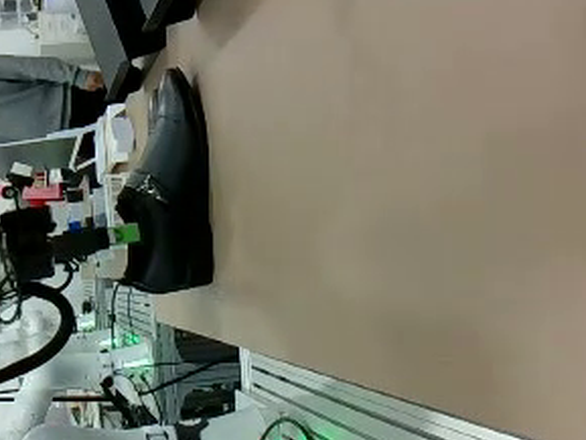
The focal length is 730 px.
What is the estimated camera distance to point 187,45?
3.015 ft

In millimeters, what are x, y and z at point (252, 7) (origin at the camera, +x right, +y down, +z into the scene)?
(-33, -200, 671)

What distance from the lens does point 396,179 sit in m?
0.444

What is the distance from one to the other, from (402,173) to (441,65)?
7.5cm

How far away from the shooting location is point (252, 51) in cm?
67.8

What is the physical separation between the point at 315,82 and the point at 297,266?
0.157 metres

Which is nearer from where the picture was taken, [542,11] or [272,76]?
[542,11]

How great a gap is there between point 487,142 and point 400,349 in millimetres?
153

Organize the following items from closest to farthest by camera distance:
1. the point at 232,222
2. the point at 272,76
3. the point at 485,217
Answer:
the point at 485,217 < the point at 272,76 < the point at 232,222

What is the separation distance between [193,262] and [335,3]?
1.417 feet

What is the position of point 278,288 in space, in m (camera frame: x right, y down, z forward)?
(-0.012, 0.062, 0.659)

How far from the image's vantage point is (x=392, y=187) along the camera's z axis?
0.451 m

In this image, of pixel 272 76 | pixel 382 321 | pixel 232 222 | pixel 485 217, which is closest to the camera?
pixel 485 217

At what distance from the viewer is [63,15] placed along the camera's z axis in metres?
4.771

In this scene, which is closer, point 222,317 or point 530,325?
point 530,325

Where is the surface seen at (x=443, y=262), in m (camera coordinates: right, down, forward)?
(0.083, 0.022, 0.400)

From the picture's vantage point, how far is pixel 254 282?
72.6 cm

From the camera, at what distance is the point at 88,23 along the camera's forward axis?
3.792 feet

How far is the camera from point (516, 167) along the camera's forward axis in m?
0.335

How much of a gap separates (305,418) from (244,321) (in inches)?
11.46

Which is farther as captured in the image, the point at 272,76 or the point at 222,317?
the point at 222,317

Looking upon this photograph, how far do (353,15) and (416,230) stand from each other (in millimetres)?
154

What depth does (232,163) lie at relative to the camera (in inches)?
30.47
